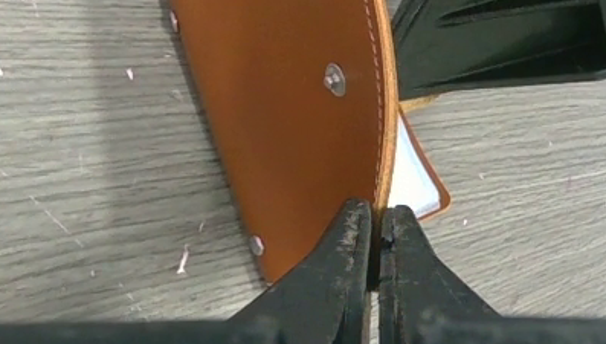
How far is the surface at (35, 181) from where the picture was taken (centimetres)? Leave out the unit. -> 18.2
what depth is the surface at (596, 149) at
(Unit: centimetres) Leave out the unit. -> 33.3
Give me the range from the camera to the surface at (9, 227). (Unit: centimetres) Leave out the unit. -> 17.7
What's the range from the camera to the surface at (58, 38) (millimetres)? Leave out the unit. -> 191
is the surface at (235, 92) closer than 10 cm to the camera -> no
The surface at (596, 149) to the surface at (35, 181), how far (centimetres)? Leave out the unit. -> 27.1
